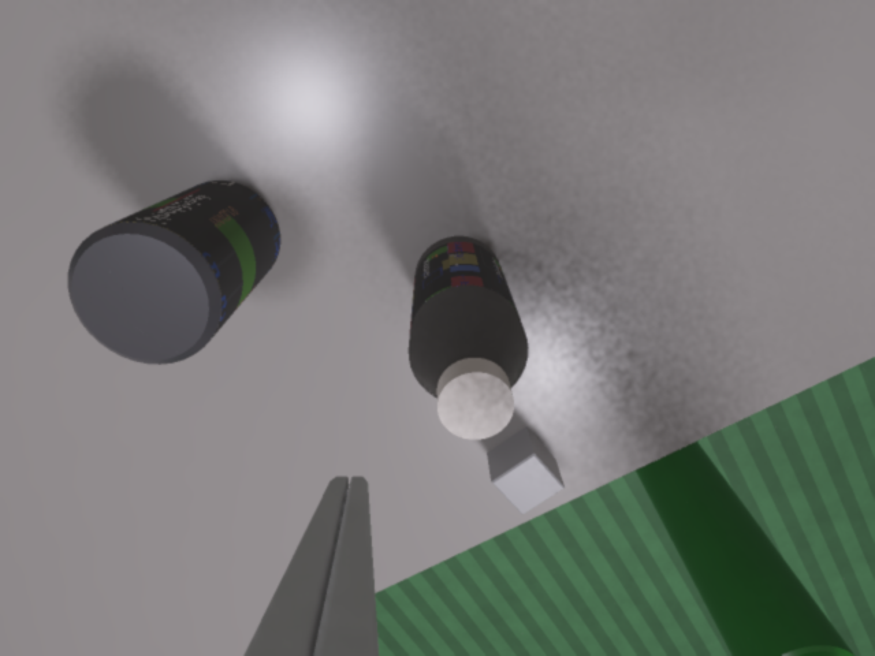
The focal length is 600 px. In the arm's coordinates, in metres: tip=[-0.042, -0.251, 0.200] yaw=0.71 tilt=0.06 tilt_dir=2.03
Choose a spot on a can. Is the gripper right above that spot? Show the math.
Can: pixel (172, 271)
Where the gripper would land: (400, 233)
Offset right in the picture ~ -0.090 m
Offset up in the picture ~ 0.013 m (measured in the arm's xy plane; from this camera angle, the point appears below the landing spot)
Picture right, in the arm's axes = (cos(yaw), sin(yaw)) = (cos(0.71), sin(0.71)) = (0.758, 0.652)
Picture up, in the arm's axes = (-sin(yaw), cos(yaw)) = (-0.652, 0.758)
Move = offset right * picture right + offset up * picture up = -0.090 * (0.758, 0.652) + 0.013 * (-0.652, 0.758) = (-0.077, -0.049) m
Target = tip + move = (-0.042, -0.251) + (-0.077, -0.049) = (-0.119, -0.300) m
Length of the move = sqrt((-0.077)**2 + (-0.049)**2) = 0.091 m
Lined up (within 0.02 m)? 0.091 >= 0.02, so no
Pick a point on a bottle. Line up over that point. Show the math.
Bottle: pixel (466, 336)
Where the gripper would land: (400, 233)
Offset right in the picture ~ 0.034 m
Offset up in the picture ~ -0.012 m
Picture right, in the arm's axes = (cos(yaw), sin(yaw)) = (cos(0.71), sin(0.71)) = (0.758, 0.652)
Picture up, in the arm's axes = (-sin(yaw), cos(yaw)) = (-0.652, 0.758)
Move = offset right * picture right + offset up * picture up = 0.034 * (0.758, 0.652) + (-0.012) * (-0.652, 0.758) = (0.034, 0.013) m
Target = tip + move = (-0.042, -0.251) + (0.034, 0.013) = (-0.008, -0.238) m
Length of the move = sqrt(0.034**2 + 0.013**2) = 0.036 m
Lined up to begin with (within 0.02 m)? 0.036 >= 0.02, so no
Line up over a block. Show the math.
Block: pixel (524, 470)
Where the gripper would land: (400, 233)
Offset right in the picture ~ 0.080 m
Offset up in the picture ~ -0.153 m
Picture right, in the arm's axes = (cos(yaw), sin(yaw)) = (cos(0.71), sin(0.71)) = (0.758, 0.652)
Picture up, in the arm's axes = (-sin(yaw), cos(yaw)) = (-0.652, 0.758)
Move = offset right * picture right + offset up * picture up = 0.080 * (0.758, 0.652) + (-0.153) * (-0.652, 0.758) = (0.160, -0.064) m
Target = tip + move = (-0.042, -0.251) + (0.160, -0.064) = (0.118, -0.315) m
Length of the move = sqrt(0.160**2 + (-0.064)**2) = 0.172 m
Lined up to begin with (within 0.02 m)? 0.172 >= 0.02, so no
